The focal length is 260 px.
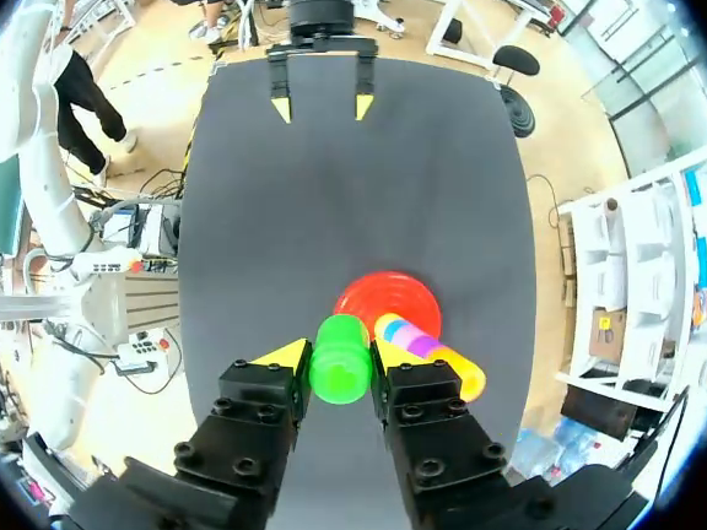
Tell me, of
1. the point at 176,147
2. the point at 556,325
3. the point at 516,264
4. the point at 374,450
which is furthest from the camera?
the point at 556,325

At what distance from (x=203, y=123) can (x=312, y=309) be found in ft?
1.365

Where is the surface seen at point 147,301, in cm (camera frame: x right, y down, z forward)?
(-50.6, 9.9, 49.0)

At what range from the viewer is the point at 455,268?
1.358 feet

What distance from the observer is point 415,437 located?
6.0 centimetres

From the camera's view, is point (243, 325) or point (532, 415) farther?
point (532, 415)

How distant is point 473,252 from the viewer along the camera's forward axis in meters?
0.418

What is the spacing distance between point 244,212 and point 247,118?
0.623ft

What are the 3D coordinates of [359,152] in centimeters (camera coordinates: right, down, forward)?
(1.0, -19.0, 41.3)

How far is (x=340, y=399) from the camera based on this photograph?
0.093m

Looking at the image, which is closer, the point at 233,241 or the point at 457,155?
the point at 233,241

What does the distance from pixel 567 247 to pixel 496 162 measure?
1.324 metres

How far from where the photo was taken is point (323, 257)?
0.399 m

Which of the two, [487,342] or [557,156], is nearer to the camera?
[487,342]

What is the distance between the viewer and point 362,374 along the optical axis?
0.304ft

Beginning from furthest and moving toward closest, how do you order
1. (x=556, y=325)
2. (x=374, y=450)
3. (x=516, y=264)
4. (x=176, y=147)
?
(x=556, y=325), (x=176, y=147), (x=516, y=264), (x=374, y=450)

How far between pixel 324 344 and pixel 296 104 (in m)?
0.460

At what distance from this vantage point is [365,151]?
1.357 ft

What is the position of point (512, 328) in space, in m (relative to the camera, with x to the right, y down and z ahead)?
(0.300, 0.124, 0.416)

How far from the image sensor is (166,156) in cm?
112.1

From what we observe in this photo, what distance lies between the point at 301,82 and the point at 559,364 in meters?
1.938

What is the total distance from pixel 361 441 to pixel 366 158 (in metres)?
0.491

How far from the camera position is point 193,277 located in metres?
0.380
